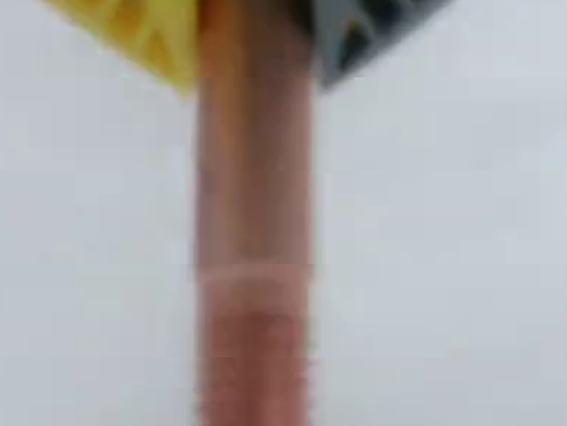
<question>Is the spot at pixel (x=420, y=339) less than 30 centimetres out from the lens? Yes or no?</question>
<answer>Yes</answer>
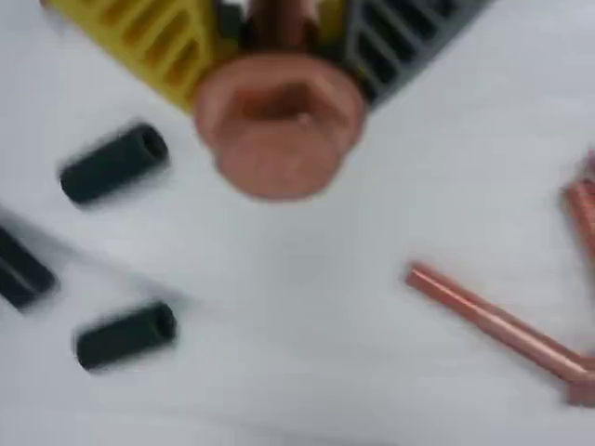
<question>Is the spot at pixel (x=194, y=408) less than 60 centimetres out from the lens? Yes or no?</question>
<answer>Yes</answer>
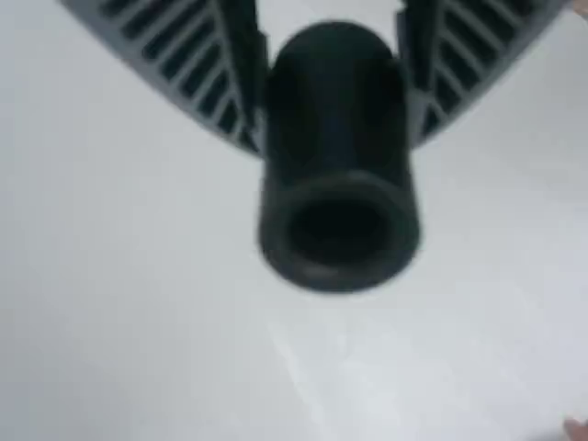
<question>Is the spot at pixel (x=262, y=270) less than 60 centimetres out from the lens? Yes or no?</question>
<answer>Yes</answer>
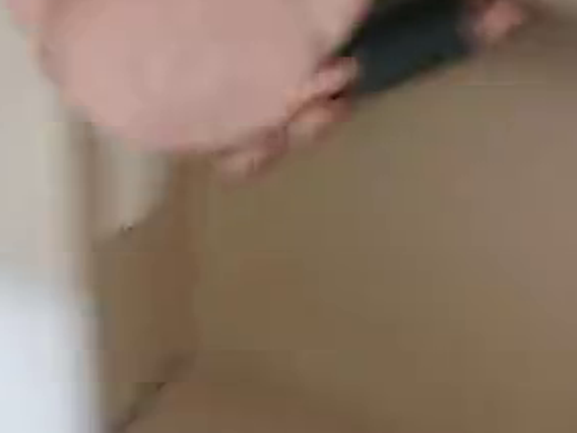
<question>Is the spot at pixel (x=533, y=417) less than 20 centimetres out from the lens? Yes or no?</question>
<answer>No</answer>
